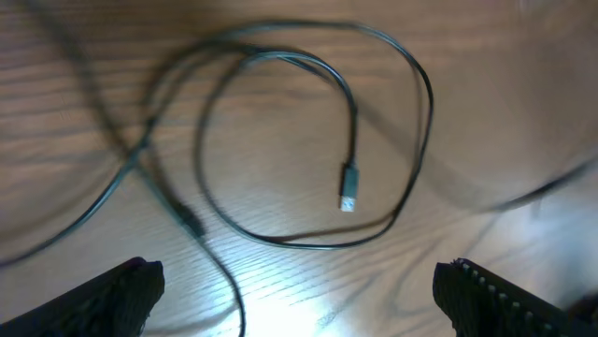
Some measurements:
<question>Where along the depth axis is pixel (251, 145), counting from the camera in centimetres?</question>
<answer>25.4</answer>
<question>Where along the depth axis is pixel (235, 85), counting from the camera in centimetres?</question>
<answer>24.6</answer>
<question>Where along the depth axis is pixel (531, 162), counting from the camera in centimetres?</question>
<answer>38.0</answer>
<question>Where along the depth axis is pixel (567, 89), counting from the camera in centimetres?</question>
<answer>40.0</answer>
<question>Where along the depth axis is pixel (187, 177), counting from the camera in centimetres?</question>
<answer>23.7</answer>
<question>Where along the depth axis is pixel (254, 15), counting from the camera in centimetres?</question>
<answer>24.9</answer>
